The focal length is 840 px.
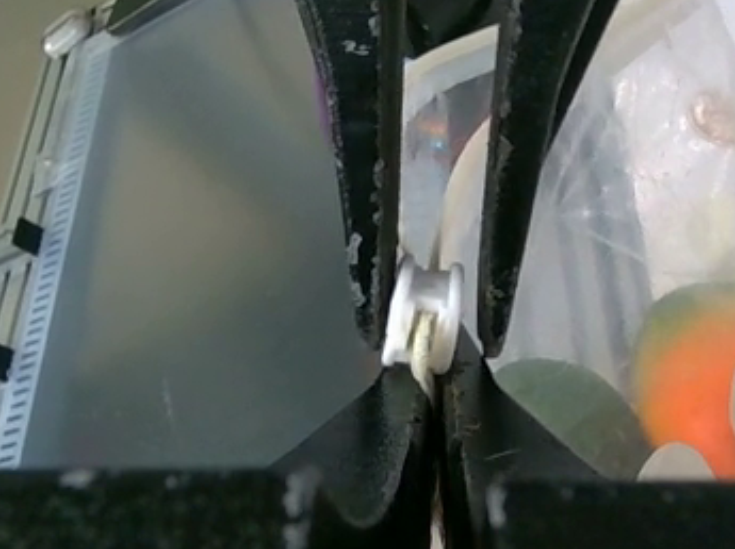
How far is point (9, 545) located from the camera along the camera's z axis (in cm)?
3.5

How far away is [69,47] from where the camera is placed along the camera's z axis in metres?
0.838

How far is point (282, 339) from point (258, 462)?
8.3 centimetres

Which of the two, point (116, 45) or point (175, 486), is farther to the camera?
point (116, 45)

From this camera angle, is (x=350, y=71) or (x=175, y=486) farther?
(x=350, y=71)

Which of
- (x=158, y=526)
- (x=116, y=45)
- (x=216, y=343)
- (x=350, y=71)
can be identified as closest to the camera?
(x=158, y=526)

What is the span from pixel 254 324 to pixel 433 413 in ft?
1.574

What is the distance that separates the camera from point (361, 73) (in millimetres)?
118

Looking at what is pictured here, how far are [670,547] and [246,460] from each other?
1.677 ft

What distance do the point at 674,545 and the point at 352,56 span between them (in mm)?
95

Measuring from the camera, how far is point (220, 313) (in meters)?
0.597

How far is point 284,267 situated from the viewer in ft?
1.912

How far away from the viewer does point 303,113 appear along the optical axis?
639 mm

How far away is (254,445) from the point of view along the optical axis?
1.734 ft

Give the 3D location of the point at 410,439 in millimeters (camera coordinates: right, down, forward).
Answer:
(5, 18, 91)

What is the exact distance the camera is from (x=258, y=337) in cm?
56.9

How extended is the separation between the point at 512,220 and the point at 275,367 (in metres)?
0.426

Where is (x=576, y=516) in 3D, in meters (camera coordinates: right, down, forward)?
(0.009, 0.010, 0.034)

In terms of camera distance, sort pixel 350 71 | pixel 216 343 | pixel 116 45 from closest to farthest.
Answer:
pixel 350 71 < pixel 216 343 < pixel 116 45

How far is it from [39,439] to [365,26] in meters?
0.607

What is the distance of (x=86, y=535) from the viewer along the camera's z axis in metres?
0.035

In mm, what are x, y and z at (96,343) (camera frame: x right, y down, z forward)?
(-205, 53, 658)

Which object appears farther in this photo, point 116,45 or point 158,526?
point 116,45
